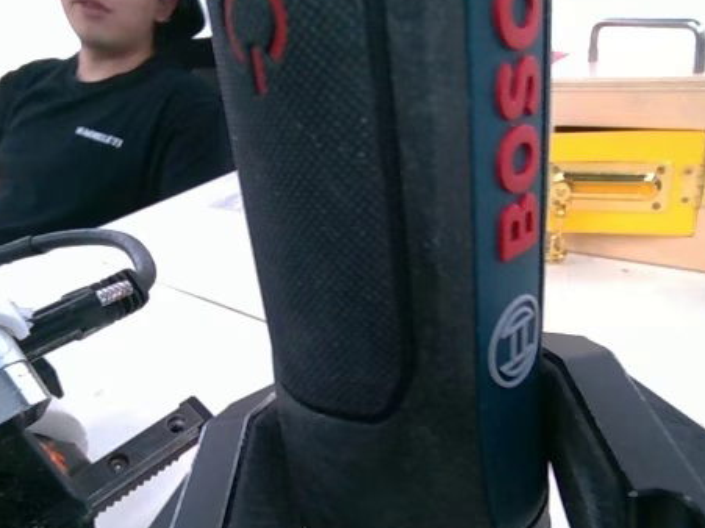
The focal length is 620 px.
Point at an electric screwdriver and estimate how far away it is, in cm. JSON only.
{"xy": [386, 97], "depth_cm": 5.5}
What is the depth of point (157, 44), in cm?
92.5
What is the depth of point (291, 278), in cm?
6.5
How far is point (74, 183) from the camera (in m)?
0.89
